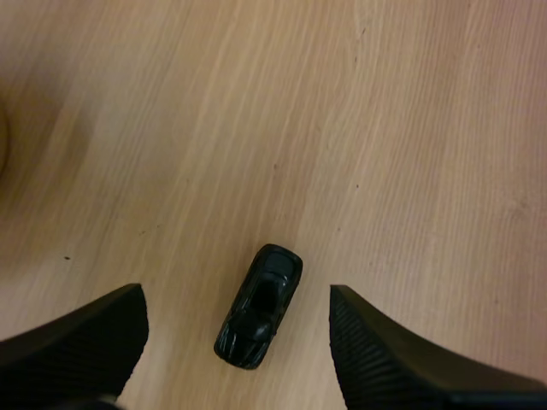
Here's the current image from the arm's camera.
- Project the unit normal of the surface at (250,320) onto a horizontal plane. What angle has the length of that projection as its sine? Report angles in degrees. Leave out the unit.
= 10
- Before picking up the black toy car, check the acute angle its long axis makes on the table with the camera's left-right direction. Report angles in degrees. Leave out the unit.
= 64
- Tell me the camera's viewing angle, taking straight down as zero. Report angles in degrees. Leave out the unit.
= 11
